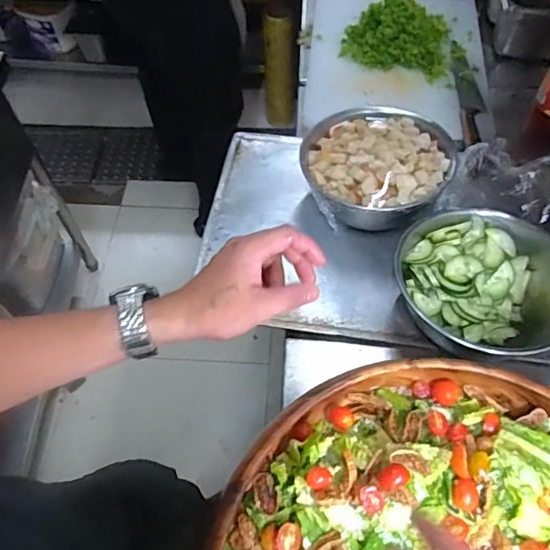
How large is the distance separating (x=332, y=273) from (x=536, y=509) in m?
0.341

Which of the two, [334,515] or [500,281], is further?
[500,281]

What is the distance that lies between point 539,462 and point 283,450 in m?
0.224

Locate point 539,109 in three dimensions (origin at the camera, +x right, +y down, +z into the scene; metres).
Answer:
(0.407, -0.255, 0.774)

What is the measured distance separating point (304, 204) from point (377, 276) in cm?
15.7

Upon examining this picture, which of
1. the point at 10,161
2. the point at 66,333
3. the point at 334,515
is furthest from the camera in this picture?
the point at 10,161

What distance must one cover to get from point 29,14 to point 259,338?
1611 millimetres

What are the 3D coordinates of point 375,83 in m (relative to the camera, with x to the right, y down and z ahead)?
(0.174, -0.331, 0.866)

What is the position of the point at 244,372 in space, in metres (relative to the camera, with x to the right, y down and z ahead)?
(-0.091, 0.295, 1.516)

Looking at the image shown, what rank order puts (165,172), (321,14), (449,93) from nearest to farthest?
(449,93) → (321,14) → (165,172)

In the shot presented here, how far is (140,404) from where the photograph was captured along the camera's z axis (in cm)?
148.2

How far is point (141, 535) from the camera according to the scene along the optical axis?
0.450 meters

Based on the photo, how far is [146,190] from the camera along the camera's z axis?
189.1 centimetres

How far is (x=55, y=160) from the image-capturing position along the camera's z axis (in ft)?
6.377

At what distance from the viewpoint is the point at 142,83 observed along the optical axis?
86.60 inches

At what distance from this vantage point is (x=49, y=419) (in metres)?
1.463

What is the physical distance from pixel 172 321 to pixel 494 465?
0.305 m

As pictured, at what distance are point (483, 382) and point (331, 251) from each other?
261mm

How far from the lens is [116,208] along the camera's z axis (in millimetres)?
1858

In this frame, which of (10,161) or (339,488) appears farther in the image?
(10,161)

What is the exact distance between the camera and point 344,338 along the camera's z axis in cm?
60.2

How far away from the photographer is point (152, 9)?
1.945m

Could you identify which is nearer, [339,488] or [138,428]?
[339,488]
